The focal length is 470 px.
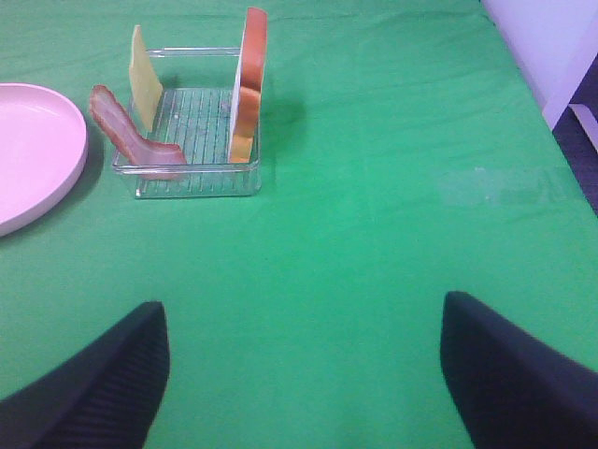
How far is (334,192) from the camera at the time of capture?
46.8 cm

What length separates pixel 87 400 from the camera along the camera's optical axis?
0.077 metres

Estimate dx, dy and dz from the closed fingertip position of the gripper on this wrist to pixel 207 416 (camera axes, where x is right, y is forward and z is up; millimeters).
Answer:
(-65, 212, -116)

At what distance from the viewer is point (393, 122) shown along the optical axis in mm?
537

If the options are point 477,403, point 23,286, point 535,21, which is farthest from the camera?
point 535,21

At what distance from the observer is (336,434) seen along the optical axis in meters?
0.325

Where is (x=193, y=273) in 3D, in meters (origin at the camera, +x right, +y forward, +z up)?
(-0.091, 0.406, -0.057)

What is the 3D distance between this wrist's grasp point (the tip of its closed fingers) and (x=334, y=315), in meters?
0.269

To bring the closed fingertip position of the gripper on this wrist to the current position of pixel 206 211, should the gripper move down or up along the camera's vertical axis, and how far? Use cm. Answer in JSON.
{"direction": "up", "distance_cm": 2.8}

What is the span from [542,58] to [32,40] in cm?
68.4

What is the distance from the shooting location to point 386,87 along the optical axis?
22.80 inches

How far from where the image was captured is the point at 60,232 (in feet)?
1.413

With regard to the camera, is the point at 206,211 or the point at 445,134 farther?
the point at 445,134

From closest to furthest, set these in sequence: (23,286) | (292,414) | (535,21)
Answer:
(292,414), (23,286), (535,21)

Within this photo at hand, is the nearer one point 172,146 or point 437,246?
point 437,246

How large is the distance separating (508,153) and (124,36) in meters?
0.511

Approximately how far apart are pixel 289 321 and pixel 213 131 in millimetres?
245

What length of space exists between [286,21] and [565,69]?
37.7cm

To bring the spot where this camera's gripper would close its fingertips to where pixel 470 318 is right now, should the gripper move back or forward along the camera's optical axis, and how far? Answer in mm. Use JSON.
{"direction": "back", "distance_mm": 18}

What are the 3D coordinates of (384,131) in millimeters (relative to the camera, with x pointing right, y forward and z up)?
(96, 527, 87)

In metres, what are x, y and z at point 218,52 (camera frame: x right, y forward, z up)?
(-0.103, 0.594, 0.197)

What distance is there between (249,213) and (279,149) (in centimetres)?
9.5

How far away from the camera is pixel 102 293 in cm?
39.2

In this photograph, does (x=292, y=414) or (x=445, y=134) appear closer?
(x=292, y=414)

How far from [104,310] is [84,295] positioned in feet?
0.078

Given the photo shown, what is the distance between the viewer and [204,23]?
66.2cm

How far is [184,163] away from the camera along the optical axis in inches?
19.05
